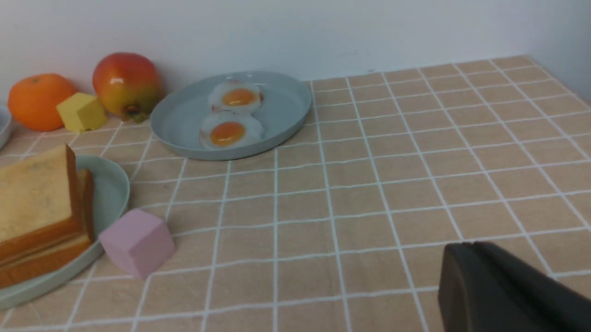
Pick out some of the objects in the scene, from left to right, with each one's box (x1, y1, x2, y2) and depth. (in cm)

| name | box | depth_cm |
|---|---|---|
| light green plate | [0, 155, 130, 310] | 39.6 |
| toast bread slice | [0, 144, 83, 265] | 32.2 |
| toast bread slice | [0, 170, 94, 289] | 32.0 |
| gray bowl | [0, 103, 12, 149] | 50.4 |
| orange fruit | [8, 73, 78, 131] | 49.0 |
| yellow cube | [57, 93, 108, 133] | 49.0 |
| red yellow apple | [92, 52, 165, 123] | 48.0 |
| pink cube | [99, 209, 175, 280] | 30.3 |
| gray round plate | [151, 71, 312, 160] | 49.8 |
| fried egg | [199, 110, 264, 150] | 45.7 |
| fried egg | [208, 81, 263, 114] | 52.3 |

